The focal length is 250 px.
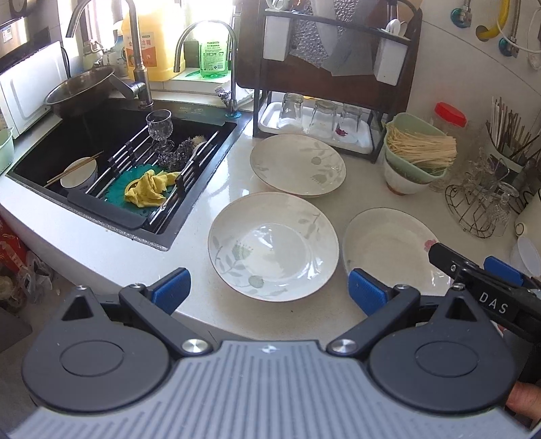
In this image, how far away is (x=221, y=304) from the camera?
1.047 feet

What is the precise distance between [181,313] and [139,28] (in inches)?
30.50

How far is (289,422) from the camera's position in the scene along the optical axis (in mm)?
35

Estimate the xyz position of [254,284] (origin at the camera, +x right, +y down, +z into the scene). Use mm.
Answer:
(-21, 98, 333)

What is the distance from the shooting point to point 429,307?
0.08m

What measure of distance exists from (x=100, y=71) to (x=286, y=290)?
96.0 centimetres

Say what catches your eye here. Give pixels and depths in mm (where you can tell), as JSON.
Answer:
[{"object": "yellow cloth", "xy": [150, 187], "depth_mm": 508}, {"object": "counter", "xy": [210, 189], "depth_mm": 454}, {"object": "stemmed glass", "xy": [160, 127]}]

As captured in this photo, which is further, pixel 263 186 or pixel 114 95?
pixel 114 95

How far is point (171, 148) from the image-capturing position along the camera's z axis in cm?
64.4

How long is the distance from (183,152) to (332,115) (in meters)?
0.36

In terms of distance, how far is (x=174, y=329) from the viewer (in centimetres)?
6.6

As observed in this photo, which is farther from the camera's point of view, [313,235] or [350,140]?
[350,140]

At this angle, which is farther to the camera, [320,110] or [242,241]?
[320,110]

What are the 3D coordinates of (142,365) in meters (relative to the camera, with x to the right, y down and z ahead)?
(-0.031, 0.037, 0.047)

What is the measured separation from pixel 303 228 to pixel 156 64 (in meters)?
0.68

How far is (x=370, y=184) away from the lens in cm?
50.1

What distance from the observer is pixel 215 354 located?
0.183 feet

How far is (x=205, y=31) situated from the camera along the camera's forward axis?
1.940ft
